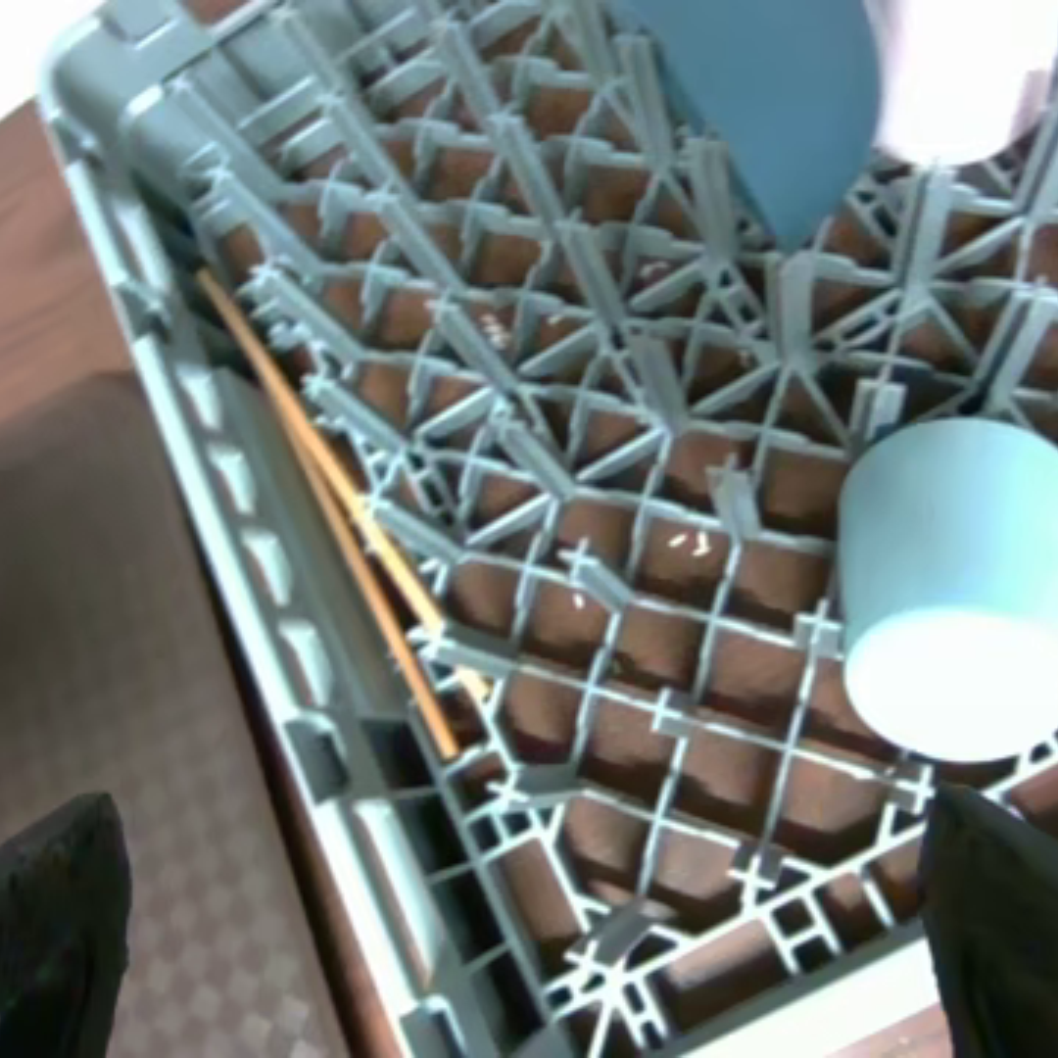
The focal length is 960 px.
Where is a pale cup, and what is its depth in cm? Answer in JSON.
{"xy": [959, 574], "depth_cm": 25.3}
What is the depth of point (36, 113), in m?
0.55
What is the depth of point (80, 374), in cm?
49.2
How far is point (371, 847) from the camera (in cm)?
30.5
